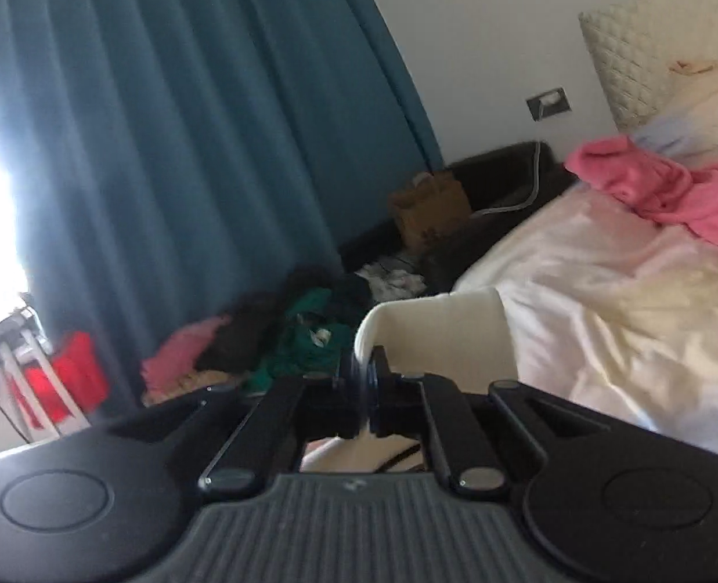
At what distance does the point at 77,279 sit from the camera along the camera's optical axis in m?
1.299

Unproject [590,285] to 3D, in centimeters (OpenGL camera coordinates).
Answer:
(31.4, 0.4, -53.1)

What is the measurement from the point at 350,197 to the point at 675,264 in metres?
1.379

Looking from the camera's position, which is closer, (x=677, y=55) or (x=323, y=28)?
(x=677, y=55)

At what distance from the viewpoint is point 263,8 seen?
4.949ft

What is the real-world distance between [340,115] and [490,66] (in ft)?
2.123

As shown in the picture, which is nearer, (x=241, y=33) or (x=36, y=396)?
(x=36, y=396)

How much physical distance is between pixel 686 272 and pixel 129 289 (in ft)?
5.082

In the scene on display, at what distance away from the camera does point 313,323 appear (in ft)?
3.930

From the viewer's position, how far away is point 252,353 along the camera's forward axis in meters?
1.168

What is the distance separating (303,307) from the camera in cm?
125.6

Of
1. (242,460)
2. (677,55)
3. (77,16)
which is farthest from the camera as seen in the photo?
(77,16)

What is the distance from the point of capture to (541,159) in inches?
53.41

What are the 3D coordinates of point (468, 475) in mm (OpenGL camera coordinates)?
(16, -28, -59)

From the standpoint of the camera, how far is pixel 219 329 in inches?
51.39

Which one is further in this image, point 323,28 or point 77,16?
point 323,28

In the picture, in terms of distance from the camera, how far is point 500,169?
1.505m

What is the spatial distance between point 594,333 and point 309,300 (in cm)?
94.4

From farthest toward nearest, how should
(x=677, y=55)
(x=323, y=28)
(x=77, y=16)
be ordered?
(x=323, y=28) → (x=77, y=16) → (x=677, y=55)

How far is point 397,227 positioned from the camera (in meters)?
1.631

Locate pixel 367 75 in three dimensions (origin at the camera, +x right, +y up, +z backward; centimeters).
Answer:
(3.5, 94.4, -173.7)

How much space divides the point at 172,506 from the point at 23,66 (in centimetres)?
189.9

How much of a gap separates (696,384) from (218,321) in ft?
4.433
